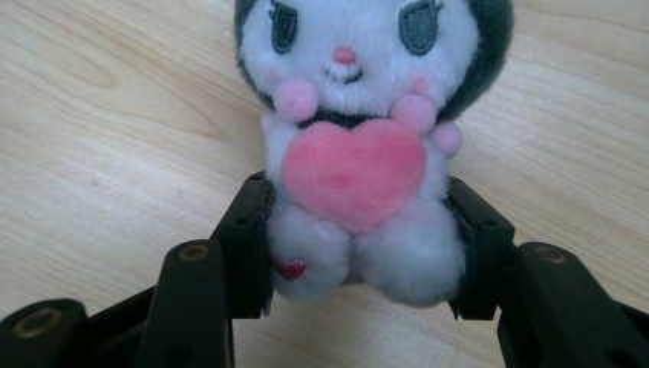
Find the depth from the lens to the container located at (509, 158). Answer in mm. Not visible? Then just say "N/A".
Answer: N/A
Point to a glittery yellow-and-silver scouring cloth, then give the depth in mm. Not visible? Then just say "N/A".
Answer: N/A
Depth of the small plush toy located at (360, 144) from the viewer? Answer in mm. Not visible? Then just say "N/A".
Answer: Approx. 61 millimetres.
